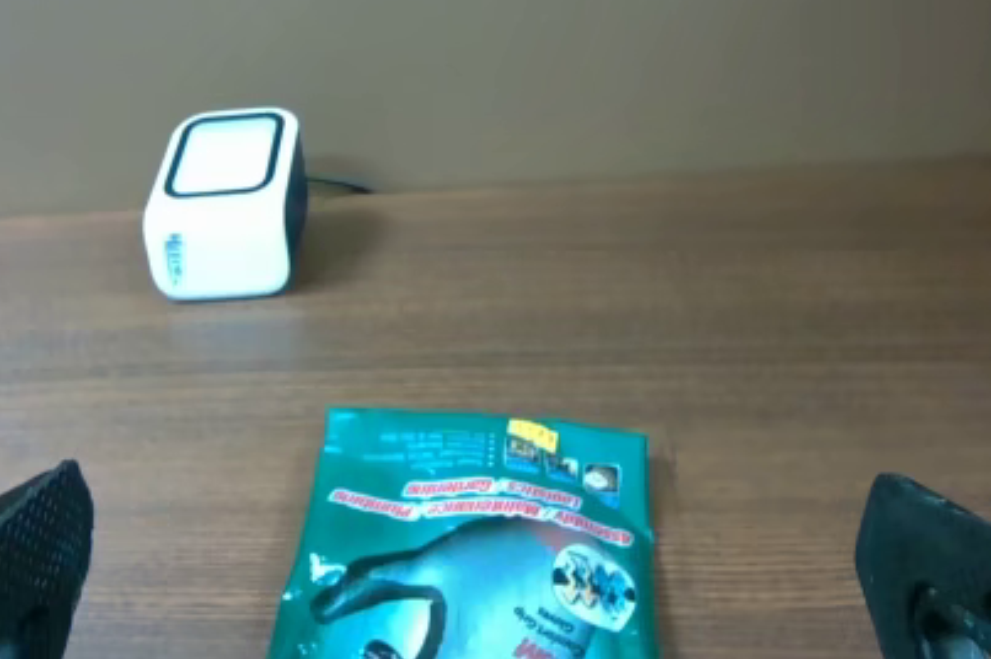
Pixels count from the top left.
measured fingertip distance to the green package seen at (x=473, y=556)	20.5 cm
